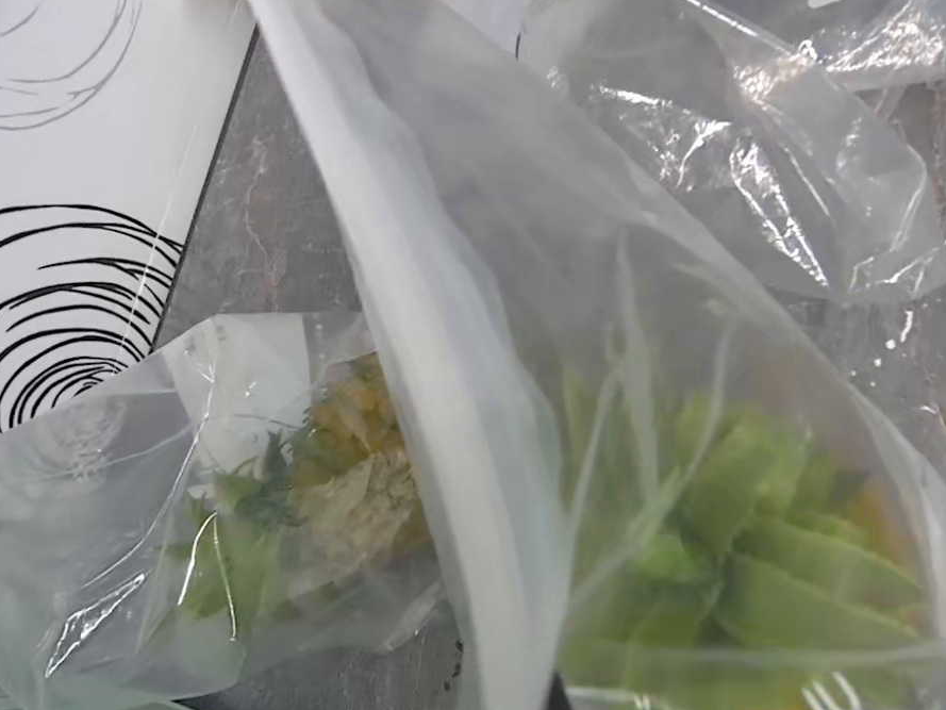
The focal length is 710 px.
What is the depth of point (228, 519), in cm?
32.6
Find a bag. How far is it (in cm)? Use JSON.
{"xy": [186, 529], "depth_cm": 32.7}
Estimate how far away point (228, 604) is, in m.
0.322
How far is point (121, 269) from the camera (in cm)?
59.8
